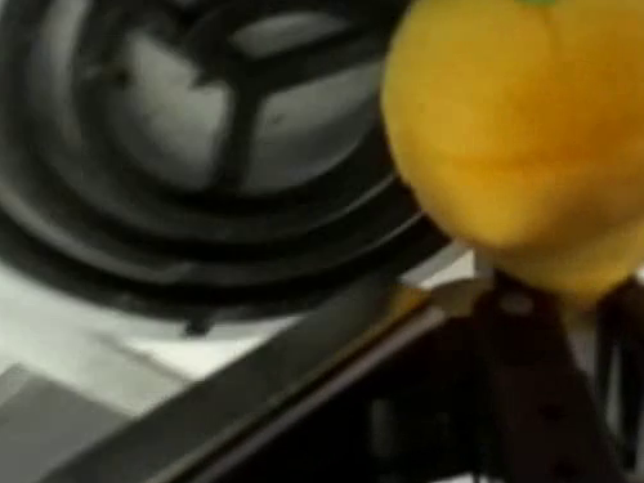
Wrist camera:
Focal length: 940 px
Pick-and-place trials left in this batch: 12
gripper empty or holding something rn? Holding something
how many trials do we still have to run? There are 12 trials left to run.
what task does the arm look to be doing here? It looks to be moving a soft yellow-orange item near a stove burner.
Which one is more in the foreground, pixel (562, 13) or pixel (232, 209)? Pixel (562, 13).
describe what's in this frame A blurry close-up of a dark coil burner on a white stovetop, with a rounded yellow-orange object with a bit of green on top at the dark gripper.
